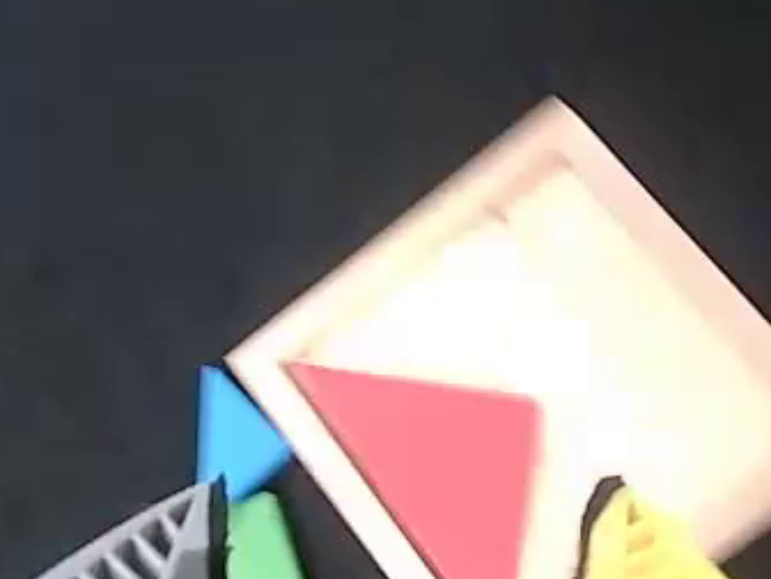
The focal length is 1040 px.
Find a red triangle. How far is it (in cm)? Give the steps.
Location: (434, 460)
Edges: (389, 514), (537, 406)
Span in the image = sqrt((537 - 389)**2 + (514 - 406)**2) = 183 px
Physical span ~ 5.1 cm
Depth = focal length * physical span / span in the image = 1040 * 5.1 / 183 = 29.0 cm
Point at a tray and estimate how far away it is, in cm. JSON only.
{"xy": [756, 407], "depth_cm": 28.2}
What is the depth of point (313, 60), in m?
0.329
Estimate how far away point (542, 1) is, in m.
0.316
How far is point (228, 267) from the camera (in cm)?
32.2
